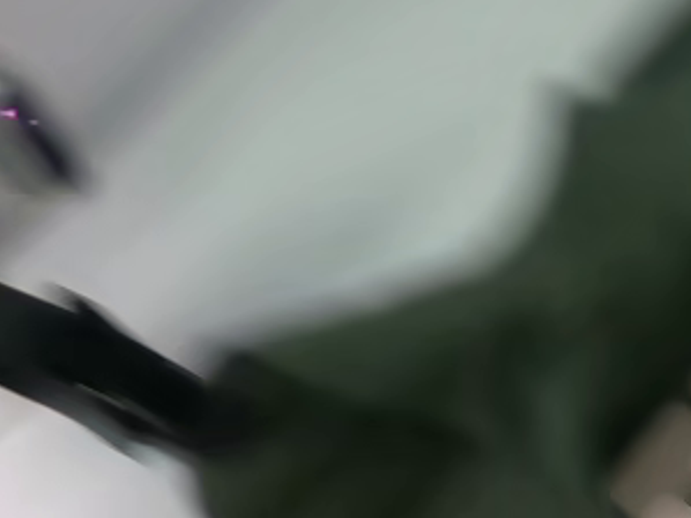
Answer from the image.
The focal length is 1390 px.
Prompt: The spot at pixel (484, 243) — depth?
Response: The spot at pixel (484, 243) sits about 51.1 cm away.

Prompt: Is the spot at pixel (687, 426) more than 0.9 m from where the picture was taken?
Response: no

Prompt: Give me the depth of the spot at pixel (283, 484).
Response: Maybe 47.4 cm.

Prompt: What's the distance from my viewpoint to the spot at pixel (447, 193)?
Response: Looks like 54.9 cm.

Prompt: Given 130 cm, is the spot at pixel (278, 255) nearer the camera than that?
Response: yes

